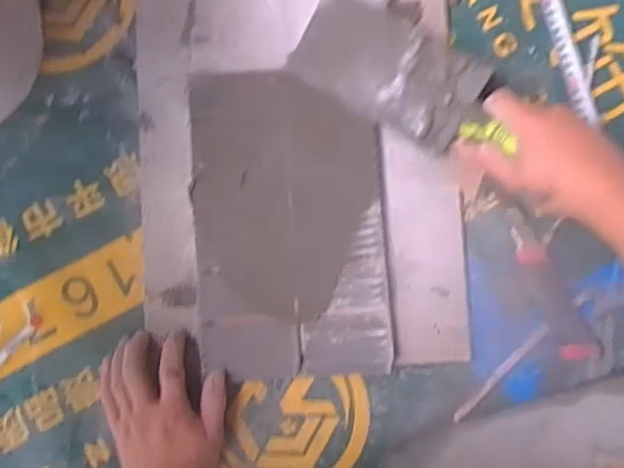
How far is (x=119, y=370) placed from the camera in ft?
1.872

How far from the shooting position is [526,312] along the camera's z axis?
0.630 metres

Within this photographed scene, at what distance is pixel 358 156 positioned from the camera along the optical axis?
613 mm

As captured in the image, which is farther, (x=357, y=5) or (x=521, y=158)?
(x=357, y=5)

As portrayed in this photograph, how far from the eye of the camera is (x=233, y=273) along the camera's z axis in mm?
595

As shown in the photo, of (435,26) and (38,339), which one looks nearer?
(38,339)

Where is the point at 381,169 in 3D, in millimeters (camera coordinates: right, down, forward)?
(70, -65, 625)

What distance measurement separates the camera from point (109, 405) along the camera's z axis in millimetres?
567

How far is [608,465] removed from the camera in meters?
0.619

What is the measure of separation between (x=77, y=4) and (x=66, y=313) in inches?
12.50

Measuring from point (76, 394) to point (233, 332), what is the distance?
16.3 centimetres

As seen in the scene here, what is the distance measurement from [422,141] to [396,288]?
0.148 metres

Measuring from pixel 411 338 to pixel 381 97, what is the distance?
0.801ft

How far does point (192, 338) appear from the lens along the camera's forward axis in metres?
0.590

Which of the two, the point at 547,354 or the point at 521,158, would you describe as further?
the point at 547,354

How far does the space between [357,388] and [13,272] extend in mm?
358

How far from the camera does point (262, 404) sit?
1.983 ft

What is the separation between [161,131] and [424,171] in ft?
0.875

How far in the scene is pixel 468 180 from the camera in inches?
25.02

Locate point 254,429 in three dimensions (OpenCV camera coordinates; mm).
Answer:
(-56, 192, 602)

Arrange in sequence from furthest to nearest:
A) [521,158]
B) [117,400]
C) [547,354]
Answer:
[547,354]
[117,400]
[521,158]

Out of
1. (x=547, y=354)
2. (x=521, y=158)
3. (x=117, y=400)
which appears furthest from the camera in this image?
(x=547, y=354)

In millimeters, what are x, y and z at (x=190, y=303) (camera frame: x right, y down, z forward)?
(-118, 68, 595)
